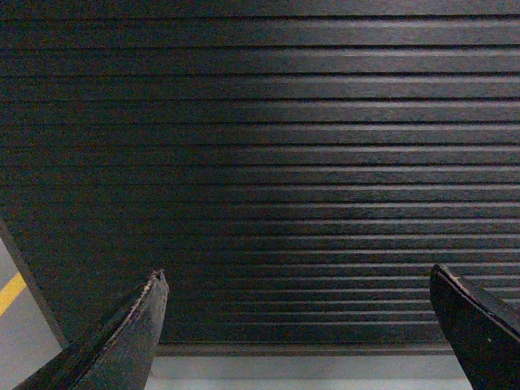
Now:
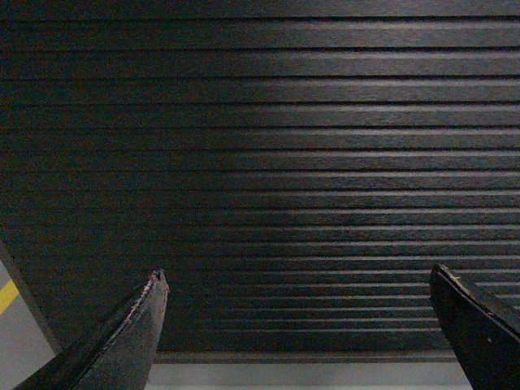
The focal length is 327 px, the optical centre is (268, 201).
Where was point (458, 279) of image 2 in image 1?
on the gripper
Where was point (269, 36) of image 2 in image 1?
[270, 33]
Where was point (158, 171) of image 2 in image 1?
[160, 167]
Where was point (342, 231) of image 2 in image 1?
[342, 225]
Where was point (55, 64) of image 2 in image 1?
[59, 61]
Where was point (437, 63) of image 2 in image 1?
[435, 60]
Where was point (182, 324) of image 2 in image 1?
[183, 318]
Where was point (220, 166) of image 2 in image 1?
[222, 161]
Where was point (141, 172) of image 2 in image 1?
[144, 168]
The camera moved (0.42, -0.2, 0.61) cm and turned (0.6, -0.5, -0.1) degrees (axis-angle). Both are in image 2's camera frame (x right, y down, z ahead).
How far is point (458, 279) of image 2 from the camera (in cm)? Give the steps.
Same point in image 1: it moves with the camera, so can't triangulate
Estimated depth ≈ 8.7 cm
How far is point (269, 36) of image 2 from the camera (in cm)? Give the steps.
Same point in image 1: (270, 33)
Lens distortion: small
With the camera's turn undone = (270, 33) rotated by (-0.6, 0.5, 0.1) degrees = (273, 37)
Disparity in x = 273 - 269 = 4 px, too small to triangulate
Estimated depth ≈ 26.8 cm
